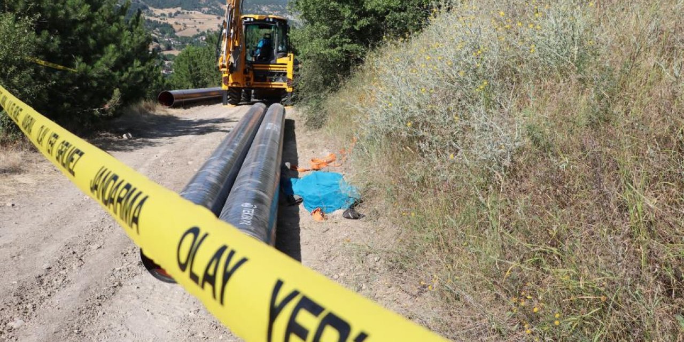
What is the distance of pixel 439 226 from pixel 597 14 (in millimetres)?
3306

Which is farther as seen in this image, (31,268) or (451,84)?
(451,84)

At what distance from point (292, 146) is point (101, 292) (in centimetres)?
623

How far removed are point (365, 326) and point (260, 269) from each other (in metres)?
0.32

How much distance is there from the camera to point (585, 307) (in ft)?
8.19

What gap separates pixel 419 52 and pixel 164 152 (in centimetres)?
535

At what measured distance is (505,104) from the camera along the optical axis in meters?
4.53

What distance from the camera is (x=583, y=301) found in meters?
2.54

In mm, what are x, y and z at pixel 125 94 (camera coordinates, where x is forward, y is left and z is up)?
(11891, 5712, 2026)

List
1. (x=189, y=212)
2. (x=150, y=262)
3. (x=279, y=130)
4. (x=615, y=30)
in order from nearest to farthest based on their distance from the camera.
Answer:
(x=189, y=212) < (x=150, y=262) < (x=615, y=30) < (x=279, y=130)

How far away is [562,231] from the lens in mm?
2896

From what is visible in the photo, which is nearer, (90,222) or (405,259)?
(405,259)

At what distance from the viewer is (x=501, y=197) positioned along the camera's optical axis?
11.6ft

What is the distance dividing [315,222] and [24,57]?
20.8 ft

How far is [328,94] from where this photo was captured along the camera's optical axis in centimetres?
1068

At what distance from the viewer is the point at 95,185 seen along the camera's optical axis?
203 centimetres

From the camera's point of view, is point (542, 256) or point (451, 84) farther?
point (451, 84)

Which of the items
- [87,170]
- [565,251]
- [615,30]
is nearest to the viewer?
[87,170]

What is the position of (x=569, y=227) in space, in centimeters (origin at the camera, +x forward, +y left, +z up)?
(285, -144, -36)

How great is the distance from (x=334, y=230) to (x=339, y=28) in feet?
22.7

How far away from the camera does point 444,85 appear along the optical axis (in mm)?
5125

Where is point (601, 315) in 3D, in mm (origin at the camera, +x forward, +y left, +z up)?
(2475, -1430, -792)

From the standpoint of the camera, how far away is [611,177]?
3031mm
